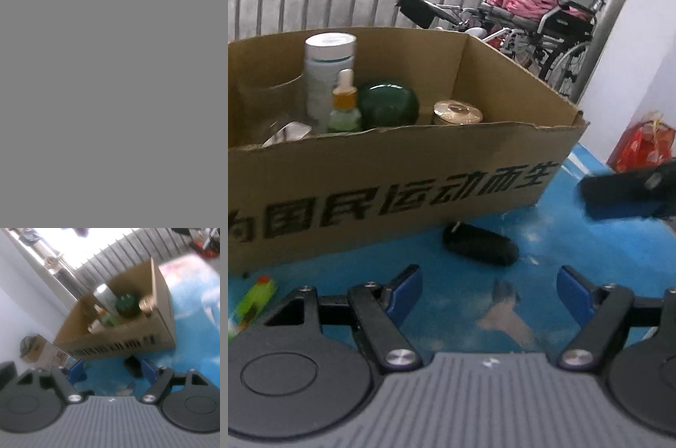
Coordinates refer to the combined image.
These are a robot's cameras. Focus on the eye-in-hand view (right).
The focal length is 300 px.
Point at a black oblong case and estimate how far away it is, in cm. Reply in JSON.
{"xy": [481, 244], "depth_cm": 23.5}
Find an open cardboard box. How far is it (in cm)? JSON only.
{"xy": [375, 183], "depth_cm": 17.2}
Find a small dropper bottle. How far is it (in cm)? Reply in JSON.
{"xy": [345, 103], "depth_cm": 21.9}
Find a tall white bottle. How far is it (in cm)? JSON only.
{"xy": [327, 71], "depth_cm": 23.9}
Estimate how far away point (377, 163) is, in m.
0.159
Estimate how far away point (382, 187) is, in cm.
17.6
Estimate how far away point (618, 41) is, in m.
1.091
